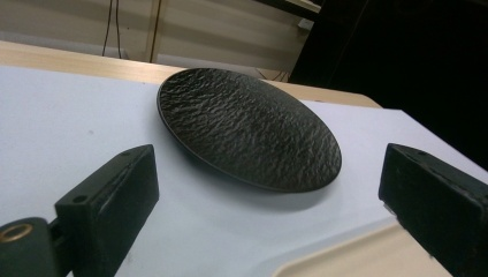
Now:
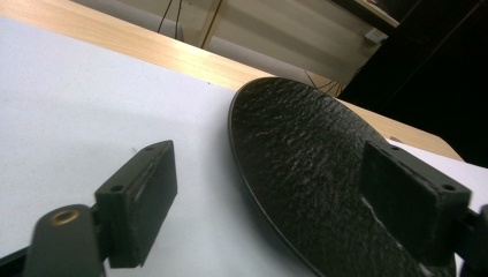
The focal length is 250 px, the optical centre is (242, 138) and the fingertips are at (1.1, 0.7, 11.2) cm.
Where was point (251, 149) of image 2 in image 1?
[178, 117]
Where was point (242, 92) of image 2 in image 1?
[167, 82]
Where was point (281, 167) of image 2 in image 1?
[205, 127]
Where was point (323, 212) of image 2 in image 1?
[241, 149]
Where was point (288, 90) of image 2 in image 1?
[209, 76]
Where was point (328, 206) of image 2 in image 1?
[246, 145]
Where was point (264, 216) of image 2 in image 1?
[198, 158]
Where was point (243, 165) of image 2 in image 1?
[173, 127]
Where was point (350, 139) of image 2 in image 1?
[267, 103]
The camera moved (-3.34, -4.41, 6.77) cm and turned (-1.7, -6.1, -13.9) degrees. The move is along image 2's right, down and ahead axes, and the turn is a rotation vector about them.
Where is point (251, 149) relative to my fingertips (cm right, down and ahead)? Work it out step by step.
In image 1: (178, 117)
Lens distortion: small
With the camera's turn undone = (178, 117) rotated by (1.7, 6.1, 13.9) degrees = (213, 99)
Disparity in y = 99 - 149 = -50 px
Pixels from centre = 99 - 138 = -39 px
Depth = (focal length * move down - pixels from centre * move ahead) / disparity = (250 * (-4.41) - (-39) * 6.77) / (-50) = (-1102.5 - (-264.03)) / (-50) = -838.47 / (-50) = 16.8 cm
Right of the camera = (x - centre x) * depth / focal length = (251 - 242) * 16.8 / 250 = 0.6 cm
Down from the camera = (y - centre y) * depth / focal length = (149 - 138) * 16.8 / 250 = 0.7 cm
Offset = (right, down, depth) - fingertips = (0.6, 0.7, 16.8) - (1.1, 0.7, 11.2) = (-0.5, 0.0, 5.6) cm
Between the fingers? no
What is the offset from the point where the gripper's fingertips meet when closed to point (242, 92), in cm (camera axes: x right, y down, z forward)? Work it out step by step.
In image 1: (167, 82)
Lens distortion: small
With the camera's turn undone = (167, 82) rotated by (1.7, 6.1, 13.9) degrees = (211, 63)
Disparity in x = 211 - 242 = -31 px
Pixels from centre = 211 - 242 = -31 px
Depth = (focal length * move right - pixels from centre * move ahead) / disparity = (250 * (-3.34) - (-31) * 6.77) / (-31) = (-835 - (-209.87)) / (-31) = -625.13 / (-31) = 20.2 cm
Right of the camera ~ -0.1 cm
Down from the camera ~ -3.6 cm
Offset = (right, down, depth) - fingertips = (-0.1, -3.6, 20.2) - (1.1, 0.7, 11.2) = (-1.2, -4.3, 9.0) cm
Between the fingers? no
